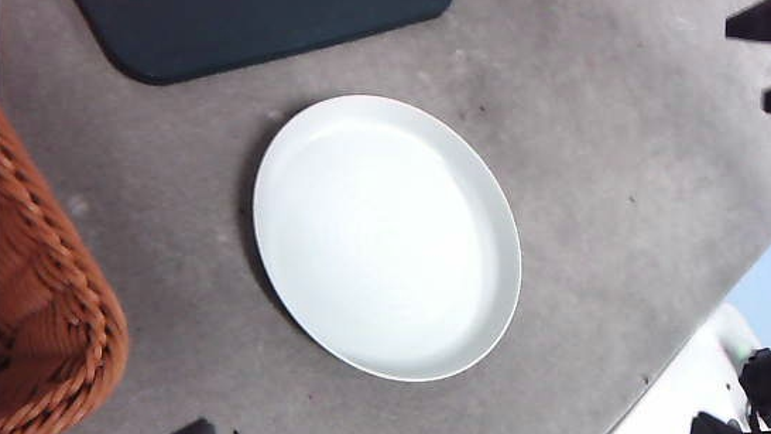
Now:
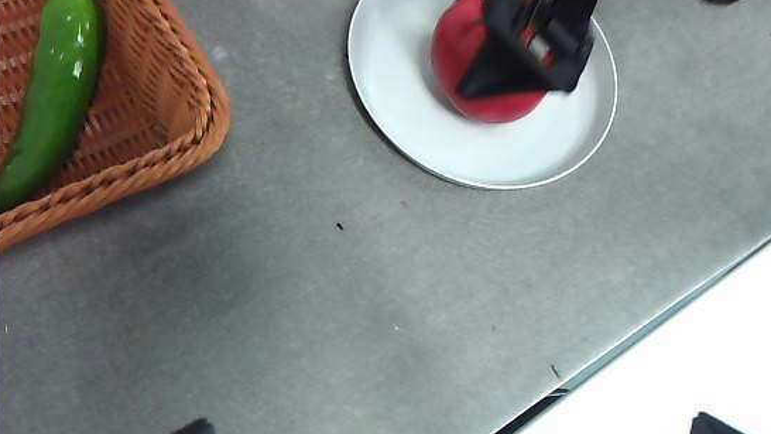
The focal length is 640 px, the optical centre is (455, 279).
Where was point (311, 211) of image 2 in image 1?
[201, 418]
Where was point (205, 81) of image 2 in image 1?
[97, 297]
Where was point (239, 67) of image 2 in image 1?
[104, 224]
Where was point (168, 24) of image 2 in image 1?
[40, 212]
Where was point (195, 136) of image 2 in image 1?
[86, 378]
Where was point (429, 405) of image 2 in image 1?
out of view
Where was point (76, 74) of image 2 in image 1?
out of view
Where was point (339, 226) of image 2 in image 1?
out of view
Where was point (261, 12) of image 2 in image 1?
[135, 149]
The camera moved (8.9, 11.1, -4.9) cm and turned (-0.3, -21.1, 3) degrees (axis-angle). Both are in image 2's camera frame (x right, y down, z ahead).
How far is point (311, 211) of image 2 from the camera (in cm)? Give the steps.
Match in image 1: (201, 418)
Lens distortion: small
Corrected for the turn = (201, 418) rotated by (0.3, 21.1, -3) degrees = (456, 411)
Parallax in y = 411 - 211 = 200 px
Pixels from centre = 411 - 279 = 132 px
Depth = (focal length × move down - pixels from centre × move ahead) / parallax = (640 × 11.1 - 132 × (-4.9)) / 200 = (7104 - (-646.8)) / 200 = 7750.8 / 200 = 38.8 cm
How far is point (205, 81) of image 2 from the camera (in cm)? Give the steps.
Match in image 1: (97, 297)
Lens distortion: small
Corrected for the turn = (97, 297) rotated by (0.3, 21.1, -3) degrees = (365, 302)
Parallax in y = 302 - 81 = 221 px
Pixels from centre = 302 - 279 = 23 px
Depth = (focal length × move down - pixels from centre × move ahead) / parallax = (640 × 11.1 - 23 × (-4.9)) / 221 = (7104 - (-112.7)) / 221 = 7216.7 / 221 = 32.7 cm
